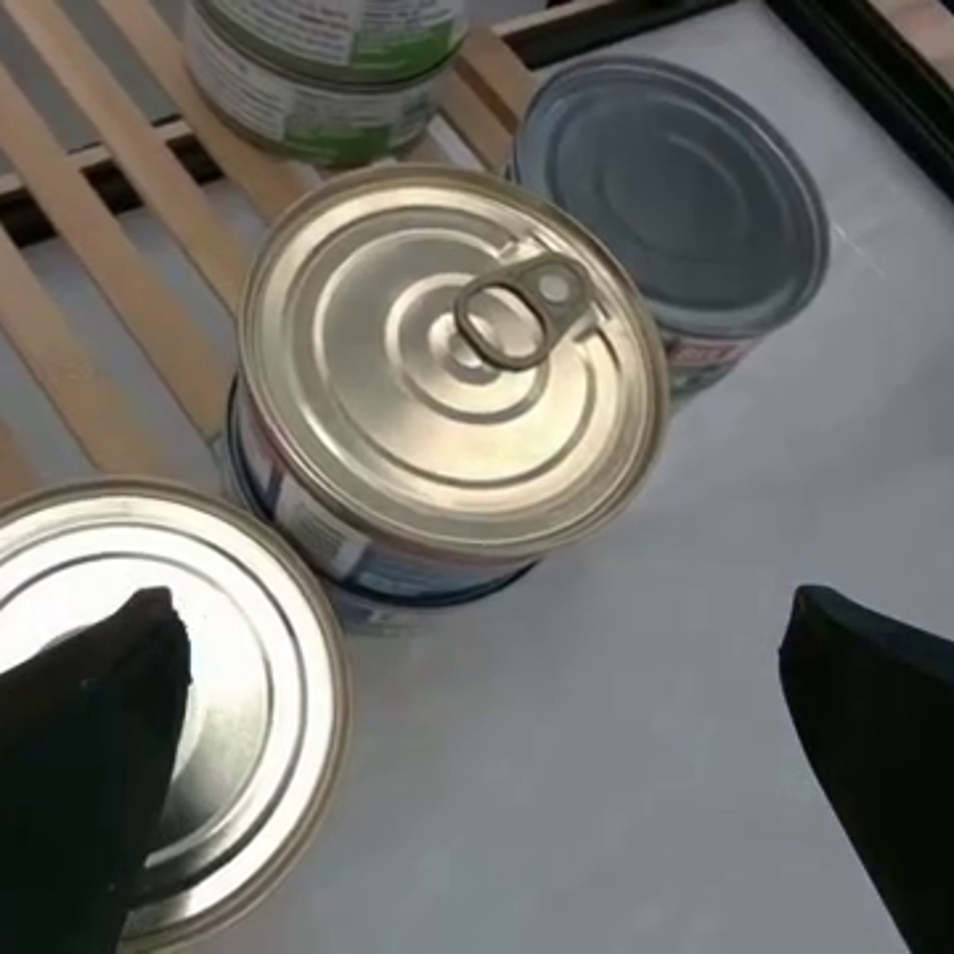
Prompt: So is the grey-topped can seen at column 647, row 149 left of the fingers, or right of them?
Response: right

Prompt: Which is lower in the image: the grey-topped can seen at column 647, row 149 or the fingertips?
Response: the fingertips

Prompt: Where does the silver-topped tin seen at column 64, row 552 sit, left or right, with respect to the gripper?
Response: left

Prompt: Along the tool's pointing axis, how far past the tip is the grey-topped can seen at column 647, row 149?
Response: about 14.1 cm

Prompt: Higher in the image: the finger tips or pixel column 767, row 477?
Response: pixel column 767, row 477

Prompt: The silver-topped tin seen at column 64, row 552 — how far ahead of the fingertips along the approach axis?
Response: about 5.1 cm

